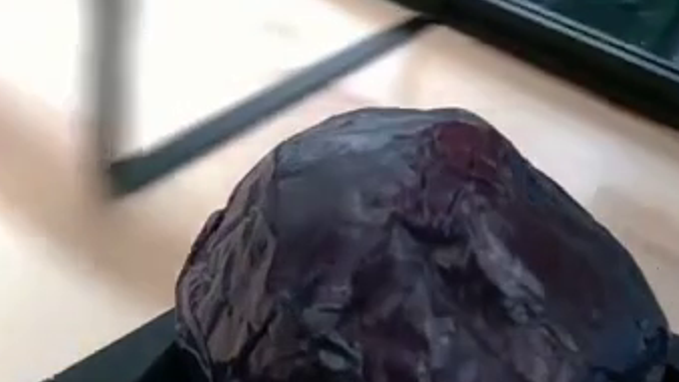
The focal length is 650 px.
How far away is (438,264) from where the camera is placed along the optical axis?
6.5 centimetres

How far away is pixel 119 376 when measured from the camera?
2.96 inches

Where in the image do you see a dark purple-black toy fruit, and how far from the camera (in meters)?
(420,334), 0.062 meters

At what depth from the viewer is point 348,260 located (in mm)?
66

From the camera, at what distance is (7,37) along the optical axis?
0.770 feet

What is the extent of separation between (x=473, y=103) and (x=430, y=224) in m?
0.207

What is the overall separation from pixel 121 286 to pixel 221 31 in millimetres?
146

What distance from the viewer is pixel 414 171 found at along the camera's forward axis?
70mm

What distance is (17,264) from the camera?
0.154 meters

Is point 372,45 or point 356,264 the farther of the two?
point 372,45

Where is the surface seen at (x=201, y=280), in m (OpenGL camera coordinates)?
(-0.017, -0.011, -0.079)

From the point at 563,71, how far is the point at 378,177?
0.847 feet

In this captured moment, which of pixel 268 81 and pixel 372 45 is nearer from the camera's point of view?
pixel 268 81

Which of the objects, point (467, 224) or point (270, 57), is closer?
point (467, 224)

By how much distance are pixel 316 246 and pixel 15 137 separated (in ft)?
0.509

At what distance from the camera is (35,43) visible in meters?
0.235

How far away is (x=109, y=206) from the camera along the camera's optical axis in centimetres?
17.6

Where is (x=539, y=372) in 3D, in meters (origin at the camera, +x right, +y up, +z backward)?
(0.019, -0.017, -0.061)
